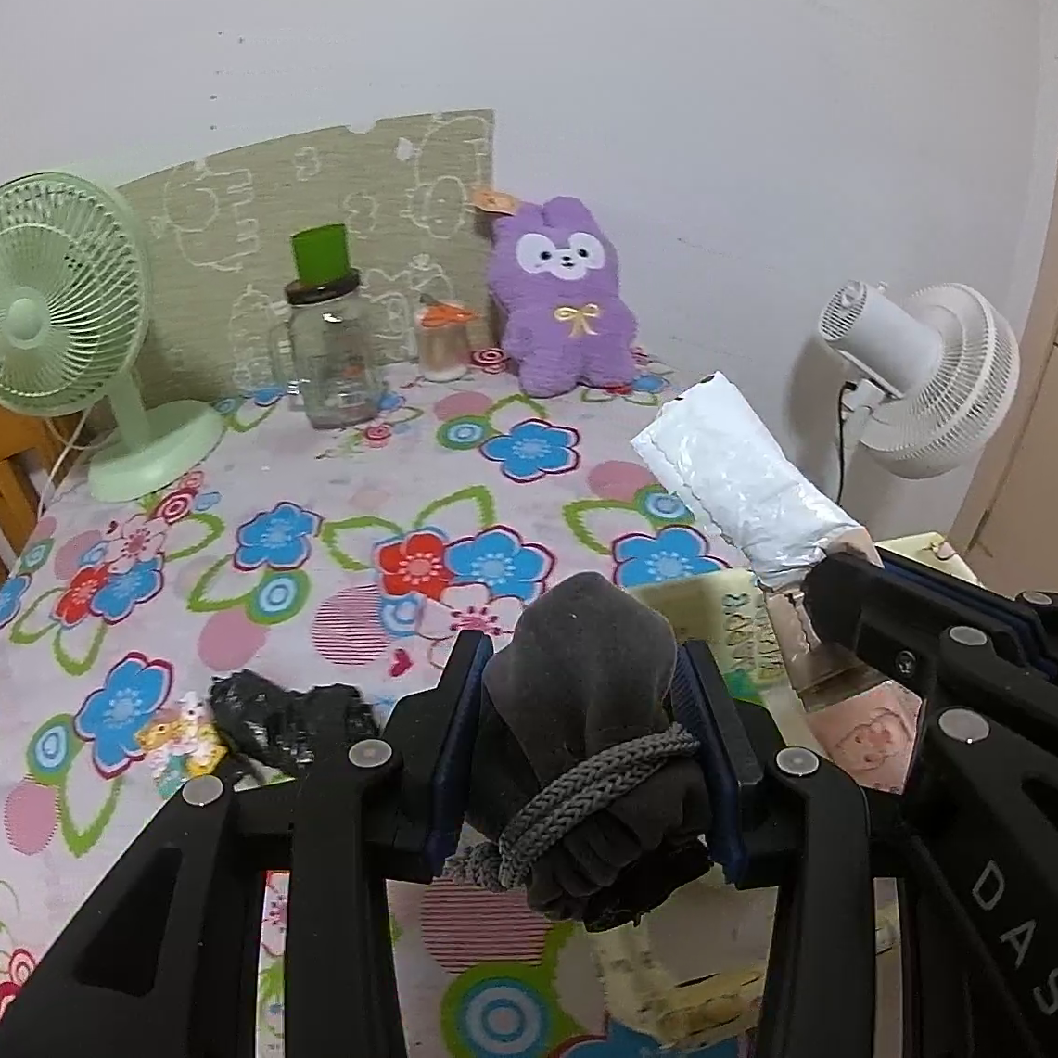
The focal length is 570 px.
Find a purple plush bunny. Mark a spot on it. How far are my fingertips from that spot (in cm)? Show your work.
Where the fingertips would meet: at (578, 649), depth: about 13.1 cm
Purple plush bunny: at (554, 273), depth: about 52.5 cm
Ahead = object depth - fingertip depth = 52.5 - 13.1 = 39.4 cm
Right of the fingertips: about -2.3 cm
Down from the fingertips: about -25.6 cm
Total distance = sqrt(ahead^2 + right^2 + down^2) = sqrt(39.4^2 + (-2.3)^2 + (-25.6)^2) = 47.0 cm
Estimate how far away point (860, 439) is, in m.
0.72
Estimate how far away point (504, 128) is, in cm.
51.4
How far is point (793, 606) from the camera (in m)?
0.13
